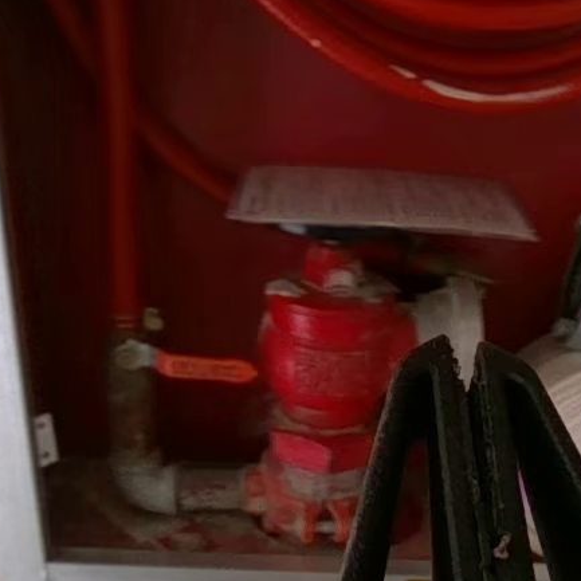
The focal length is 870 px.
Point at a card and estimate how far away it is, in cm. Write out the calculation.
Pixel: (381, 201)
Edge pixels: (235, 191), (520, 209)
Apparent size = √((520 - 235)² + (209 - 191)²) = 286 px
Physical size ≈ 18.2 cm
Distance = focal length × physical size / apparent size = 870 × 18.2 / 286 = 55.4 cm
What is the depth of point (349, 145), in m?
0.64
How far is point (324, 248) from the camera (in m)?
0.59
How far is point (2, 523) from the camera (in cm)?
57.5
